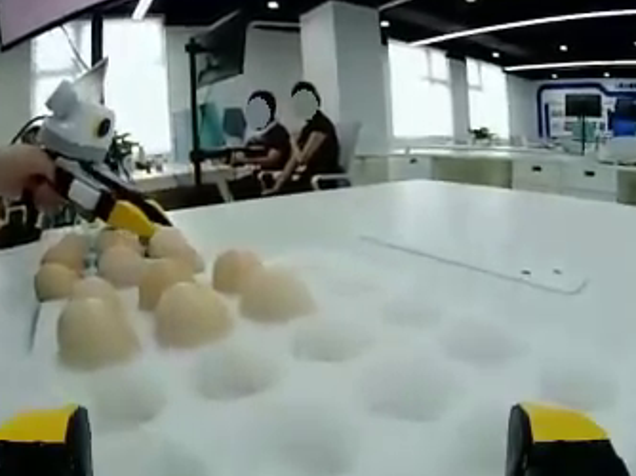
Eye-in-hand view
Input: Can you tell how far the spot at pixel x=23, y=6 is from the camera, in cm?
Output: 74.5 cm
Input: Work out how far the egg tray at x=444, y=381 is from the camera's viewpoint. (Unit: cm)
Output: 15.7 cm
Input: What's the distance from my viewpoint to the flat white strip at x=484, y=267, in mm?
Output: 381 mm
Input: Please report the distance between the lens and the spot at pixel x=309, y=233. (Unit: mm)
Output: 568 mm
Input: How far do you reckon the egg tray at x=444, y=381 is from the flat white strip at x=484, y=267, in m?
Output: 0.254 m
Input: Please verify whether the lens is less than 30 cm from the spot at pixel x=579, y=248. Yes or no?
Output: no
